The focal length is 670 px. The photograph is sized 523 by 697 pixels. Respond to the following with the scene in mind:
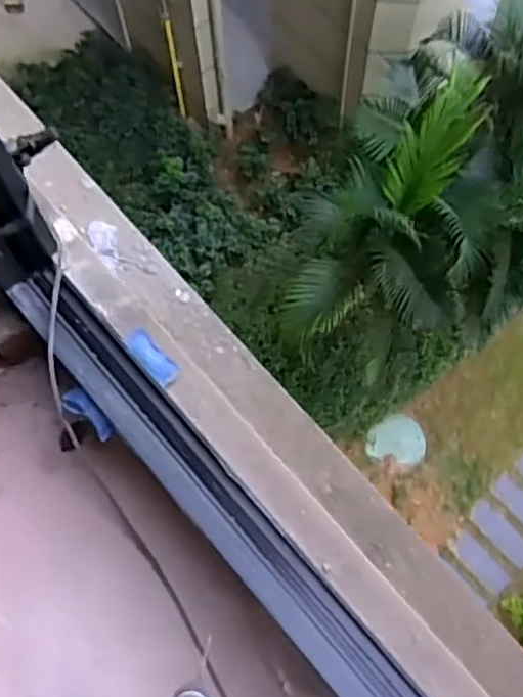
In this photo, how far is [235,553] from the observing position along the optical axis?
111.6 centimetres

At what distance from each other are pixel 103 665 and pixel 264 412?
1.982 feet

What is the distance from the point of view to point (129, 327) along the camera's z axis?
130.3 centimetres

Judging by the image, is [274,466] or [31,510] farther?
[31,510]

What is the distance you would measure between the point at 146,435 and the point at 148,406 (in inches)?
2.19

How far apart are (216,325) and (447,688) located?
872 millimetres

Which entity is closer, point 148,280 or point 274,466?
point 274,466

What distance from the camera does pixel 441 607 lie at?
1.259 metres

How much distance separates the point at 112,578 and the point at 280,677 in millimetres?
399

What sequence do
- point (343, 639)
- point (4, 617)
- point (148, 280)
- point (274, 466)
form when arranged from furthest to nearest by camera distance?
point (148, 280), point (4, 617), point (274, 466), point (343, 639)

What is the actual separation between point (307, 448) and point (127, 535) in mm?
417

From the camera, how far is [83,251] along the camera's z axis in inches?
54.87

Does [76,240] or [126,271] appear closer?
[76,240]

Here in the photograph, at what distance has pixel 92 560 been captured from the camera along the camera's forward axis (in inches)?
53.67

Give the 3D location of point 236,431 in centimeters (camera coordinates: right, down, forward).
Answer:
(-4.3, 15.7, 121.7)

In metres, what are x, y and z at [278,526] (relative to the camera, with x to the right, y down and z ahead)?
(0.031, 0.310, 1.122)

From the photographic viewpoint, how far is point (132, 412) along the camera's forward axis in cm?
123.3

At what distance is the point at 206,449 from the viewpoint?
1.195 meters

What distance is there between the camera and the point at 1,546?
4.551 ft

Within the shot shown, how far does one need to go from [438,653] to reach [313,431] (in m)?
0.506

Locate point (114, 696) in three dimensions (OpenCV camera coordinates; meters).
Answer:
(-0.291, 0.690, 1.266)

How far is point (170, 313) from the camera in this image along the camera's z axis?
153.2 cm

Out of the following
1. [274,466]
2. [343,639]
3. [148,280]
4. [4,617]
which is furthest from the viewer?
[148,280]
